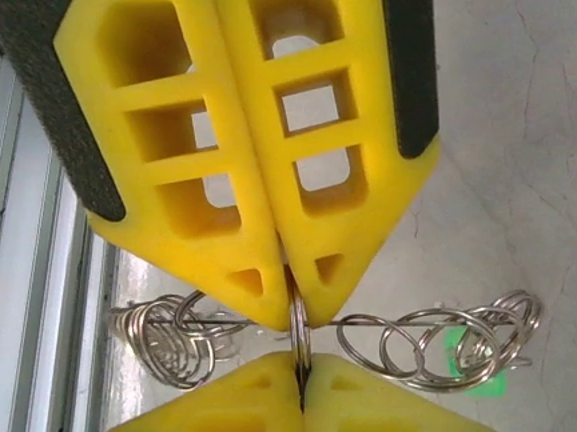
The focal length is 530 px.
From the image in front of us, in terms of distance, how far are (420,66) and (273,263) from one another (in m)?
0.04

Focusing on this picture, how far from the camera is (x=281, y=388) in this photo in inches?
3.14

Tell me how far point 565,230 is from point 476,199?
4.7 cm

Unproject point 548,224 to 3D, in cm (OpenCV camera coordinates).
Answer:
(13.4, 0.4, 26.8)

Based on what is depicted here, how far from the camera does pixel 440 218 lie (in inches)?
10.71

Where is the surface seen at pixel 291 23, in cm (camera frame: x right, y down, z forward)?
(0.1, -3.0, 8.0)

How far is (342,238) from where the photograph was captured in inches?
3.19

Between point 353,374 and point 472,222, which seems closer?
point 353,374

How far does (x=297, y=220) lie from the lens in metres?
0.08

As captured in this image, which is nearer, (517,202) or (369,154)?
(369,154)

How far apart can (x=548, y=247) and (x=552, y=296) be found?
0.03 meters

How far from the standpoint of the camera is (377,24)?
0.07 meters

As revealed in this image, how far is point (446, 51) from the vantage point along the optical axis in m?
0.30

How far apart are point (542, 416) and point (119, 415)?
197 mm

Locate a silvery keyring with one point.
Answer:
(421,346)

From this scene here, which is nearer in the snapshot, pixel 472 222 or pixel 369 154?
pixel 369 154

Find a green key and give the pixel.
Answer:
(490, 384)

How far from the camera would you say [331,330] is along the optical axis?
0.846 feet

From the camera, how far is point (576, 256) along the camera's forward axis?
0.26m
